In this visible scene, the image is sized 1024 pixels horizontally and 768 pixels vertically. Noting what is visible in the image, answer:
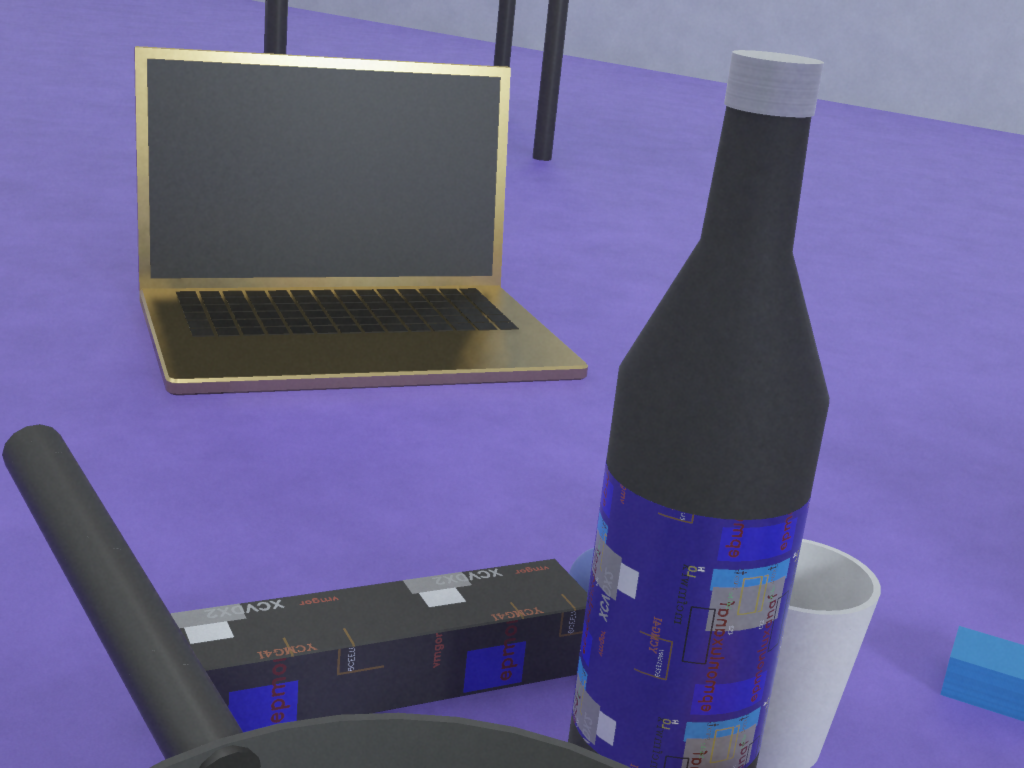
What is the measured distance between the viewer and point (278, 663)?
1.743 ft

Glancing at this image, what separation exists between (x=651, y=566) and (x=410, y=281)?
715 millimetres

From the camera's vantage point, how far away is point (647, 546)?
449mm

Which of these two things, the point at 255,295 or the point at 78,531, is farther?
the point at 255,295

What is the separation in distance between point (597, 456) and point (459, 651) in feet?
0.990

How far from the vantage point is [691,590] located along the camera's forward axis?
447 mm

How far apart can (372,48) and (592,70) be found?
501 mm

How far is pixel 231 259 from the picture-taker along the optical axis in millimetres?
1073

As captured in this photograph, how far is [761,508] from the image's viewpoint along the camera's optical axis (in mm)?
438

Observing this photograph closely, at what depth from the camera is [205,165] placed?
1049 mm

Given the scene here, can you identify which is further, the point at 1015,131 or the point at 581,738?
the point at 1015,131

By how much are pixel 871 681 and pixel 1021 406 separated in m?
0.484

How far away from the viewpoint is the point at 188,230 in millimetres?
1055

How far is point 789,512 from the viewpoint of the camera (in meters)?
0.446

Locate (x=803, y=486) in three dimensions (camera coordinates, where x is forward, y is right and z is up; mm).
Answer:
(447, 102, -36)

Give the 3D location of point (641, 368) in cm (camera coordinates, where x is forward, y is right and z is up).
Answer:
(44.3, 4.5, 0.5)

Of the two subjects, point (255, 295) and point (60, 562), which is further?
point (255, 295)
